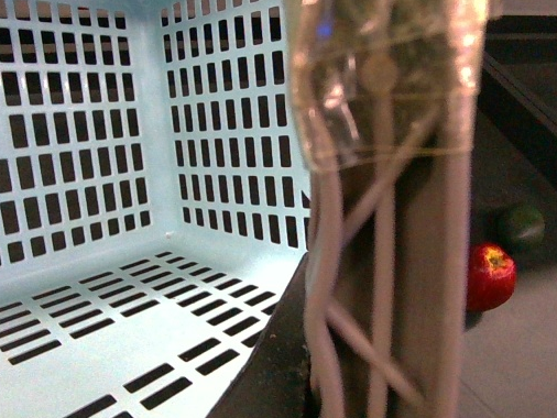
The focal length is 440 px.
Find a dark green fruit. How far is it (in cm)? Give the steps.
Position in the image: (521, 224)
Endpoints: (498, 232), (543, 223)
Size in pixels = √((543 - 498)² + (232 - 223)²) = 46 px
True size ≈ 7.0 cm
Depth = focal length · true size / size in pixels = 440 · 7.0 / 46 = 67.0 cm
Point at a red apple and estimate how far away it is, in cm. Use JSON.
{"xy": [491, 266], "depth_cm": 54.6}
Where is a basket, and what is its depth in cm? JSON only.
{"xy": [122, 202], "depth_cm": 33.1}
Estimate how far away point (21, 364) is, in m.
0.221
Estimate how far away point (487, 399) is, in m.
0.495
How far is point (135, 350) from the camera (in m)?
0.231
